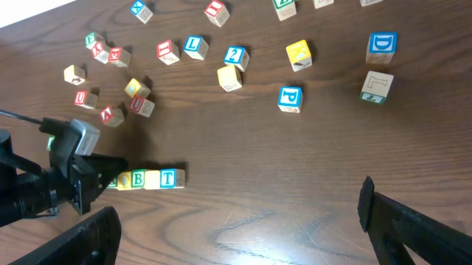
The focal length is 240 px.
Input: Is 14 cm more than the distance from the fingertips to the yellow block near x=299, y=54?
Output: No.
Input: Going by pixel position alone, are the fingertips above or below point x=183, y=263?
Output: Above.
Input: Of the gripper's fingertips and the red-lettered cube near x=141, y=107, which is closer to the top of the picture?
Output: The red-lettered cube near x=141, y=107.
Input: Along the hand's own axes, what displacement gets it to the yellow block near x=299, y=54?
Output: Right by 9.4 cm, up by 2.9 cm and forward by 29.6 cm.
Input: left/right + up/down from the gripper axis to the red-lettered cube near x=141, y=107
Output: Left by 17.2 cm and down by 7.0 cm.
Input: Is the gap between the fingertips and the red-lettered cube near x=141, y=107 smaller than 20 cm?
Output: No.
